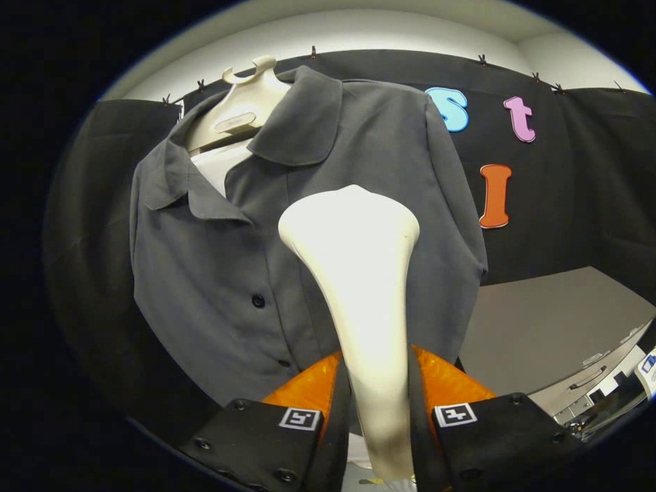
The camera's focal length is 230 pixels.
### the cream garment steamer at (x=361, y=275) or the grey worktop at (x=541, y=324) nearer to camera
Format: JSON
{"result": "cream garment steamer"}

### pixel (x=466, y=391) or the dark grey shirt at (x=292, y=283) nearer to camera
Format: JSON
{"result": "pixel (x=466, y=391)"}

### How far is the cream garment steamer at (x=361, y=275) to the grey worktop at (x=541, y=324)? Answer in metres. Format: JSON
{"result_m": 0.381}

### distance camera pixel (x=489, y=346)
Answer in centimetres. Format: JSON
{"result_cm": 24.7}

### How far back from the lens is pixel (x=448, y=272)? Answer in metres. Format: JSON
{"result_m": 0.211}

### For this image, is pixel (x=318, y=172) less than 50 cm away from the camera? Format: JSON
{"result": true}

